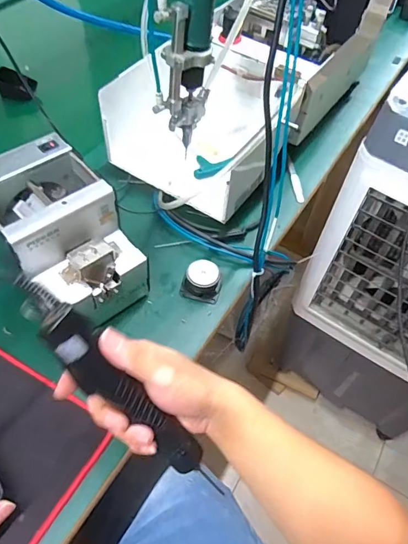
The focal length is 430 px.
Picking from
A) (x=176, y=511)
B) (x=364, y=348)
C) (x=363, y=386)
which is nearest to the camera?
(x=176, y=511)

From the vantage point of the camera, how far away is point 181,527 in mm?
539

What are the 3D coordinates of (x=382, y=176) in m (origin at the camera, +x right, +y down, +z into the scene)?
(0.267, -0.142, 0.651)

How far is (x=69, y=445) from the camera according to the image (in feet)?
1.460

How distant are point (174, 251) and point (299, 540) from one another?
14.96 inches

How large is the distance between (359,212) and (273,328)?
70.1cm

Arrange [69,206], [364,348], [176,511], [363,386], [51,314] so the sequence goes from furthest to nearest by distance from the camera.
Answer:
[363,386] > [364,348] > [176,511] > [69,206] > [51,314]

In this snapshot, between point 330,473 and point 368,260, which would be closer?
point 330,473

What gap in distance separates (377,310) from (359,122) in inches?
14.85

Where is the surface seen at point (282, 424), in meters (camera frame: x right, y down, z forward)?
(0.073, 0.141, 0.396)

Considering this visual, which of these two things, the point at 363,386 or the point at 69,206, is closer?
the point at 69,206

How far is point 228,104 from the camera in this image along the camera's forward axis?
68.0 cm

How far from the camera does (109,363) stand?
0.349 meters

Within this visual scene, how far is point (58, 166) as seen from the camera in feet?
1.677

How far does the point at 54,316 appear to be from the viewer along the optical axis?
13.39 inches

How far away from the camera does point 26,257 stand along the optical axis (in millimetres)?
448

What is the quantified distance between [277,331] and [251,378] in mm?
190

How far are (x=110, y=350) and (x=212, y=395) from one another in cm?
10.1

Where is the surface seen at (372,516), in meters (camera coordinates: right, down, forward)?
(0.143, 0.209, 0.364)

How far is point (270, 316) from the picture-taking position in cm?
141.2

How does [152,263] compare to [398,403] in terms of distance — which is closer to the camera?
[152,263]

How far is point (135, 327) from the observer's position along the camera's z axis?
539 millimetres

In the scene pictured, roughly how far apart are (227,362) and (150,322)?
0.756 meters
